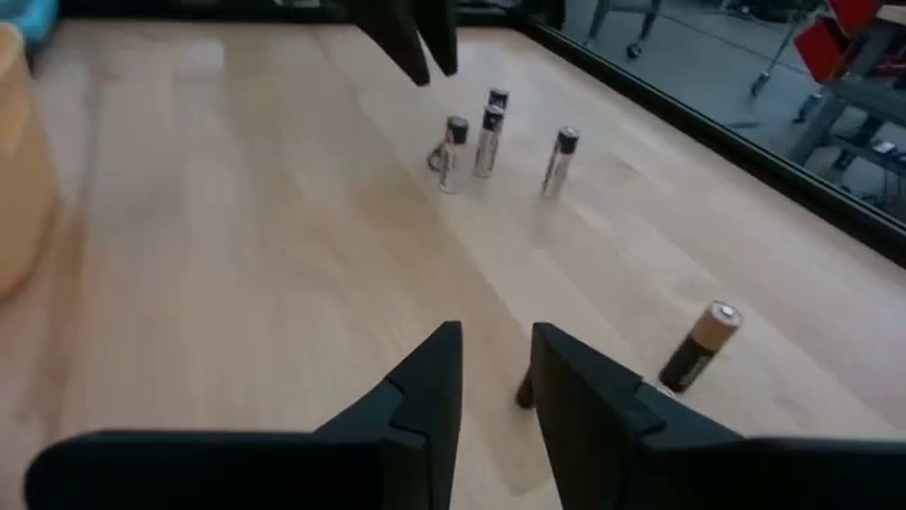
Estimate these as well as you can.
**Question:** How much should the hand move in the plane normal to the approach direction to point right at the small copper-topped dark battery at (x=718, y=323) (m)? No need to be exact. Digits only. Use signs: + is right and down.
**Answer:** [+0.09, +0.03]

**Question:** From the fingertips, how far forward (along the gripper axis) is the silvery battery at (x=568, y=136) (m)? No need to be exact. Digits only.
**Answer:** 0.20

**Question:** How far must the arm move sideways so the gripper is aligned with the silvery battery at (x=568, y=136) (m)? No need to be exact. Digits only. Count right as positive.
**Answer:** +0.06

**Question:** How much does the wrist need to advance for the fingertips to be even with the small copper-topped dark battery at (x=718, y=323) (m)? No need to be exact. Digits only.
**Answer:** 0.06

